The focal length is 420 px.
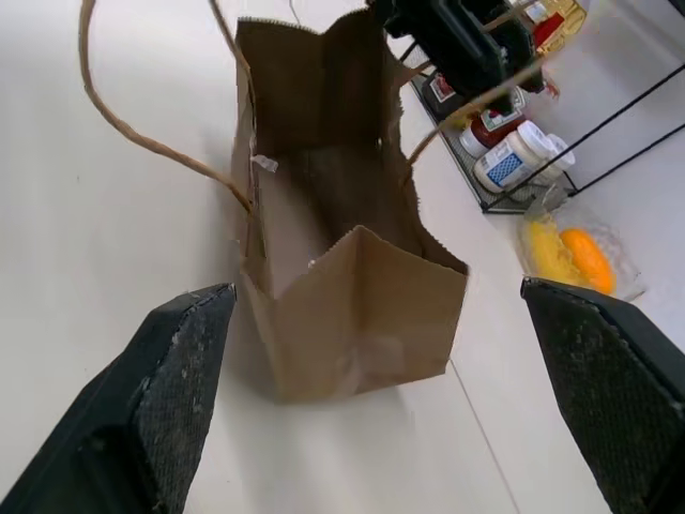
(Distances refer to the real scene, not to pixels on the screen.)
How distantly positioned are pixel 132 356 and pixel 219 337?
2.8 centimetres

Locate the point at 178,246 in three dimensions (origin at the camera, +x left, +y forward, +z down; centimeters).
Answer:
(10.8, 28.7, -0.7)

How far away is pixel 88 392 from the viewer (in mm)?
61

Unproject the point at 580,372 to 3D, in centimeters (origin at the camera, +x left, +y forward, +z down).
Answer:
(-4.6, 7.9, 2.2)

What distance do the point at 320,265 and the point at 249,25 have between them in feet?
0.588

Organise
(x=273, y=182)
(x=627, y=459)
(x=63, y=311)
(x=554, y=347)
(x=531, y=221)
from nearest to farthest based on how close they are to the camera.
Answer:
(x=627, y=459) < (x=554, y=347) < (x=63, y=311) < (x=273, y=182) < (x=531, y=221)

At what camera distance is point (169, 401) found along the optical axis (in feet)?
0.219

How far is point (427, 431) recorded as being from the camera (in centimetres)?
33.3

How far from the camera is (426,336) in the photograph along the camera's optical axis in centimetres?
24.2

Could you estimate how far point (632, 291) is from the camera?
1.919ft

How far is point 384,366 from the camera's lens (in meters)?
0.265

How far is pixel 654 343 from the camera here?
6.7 centimetres

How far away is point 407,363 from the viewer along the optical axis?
26.2 cm

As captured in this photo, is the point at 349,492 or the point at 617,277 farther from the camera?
the point at 617,277

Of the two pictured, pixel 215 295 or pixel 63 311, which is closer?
pixel 215 295

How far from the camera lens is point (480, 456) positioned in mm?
352

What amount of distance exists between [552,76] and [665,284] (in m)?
0.372

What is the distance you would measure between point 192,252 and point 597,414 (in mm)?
263

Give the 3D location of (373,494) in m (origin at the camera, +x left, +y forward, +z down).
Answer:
(-0.023, 0.276, 0.156)

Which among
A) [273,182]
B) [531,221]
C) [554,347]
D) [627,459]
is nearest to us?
[627,459]

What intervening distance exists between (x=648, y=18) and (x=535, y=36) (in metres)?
0.181

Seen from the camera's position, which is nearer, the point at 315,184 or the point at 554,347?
the point at 554,347

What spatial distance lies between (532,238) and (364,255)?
0.446 metres
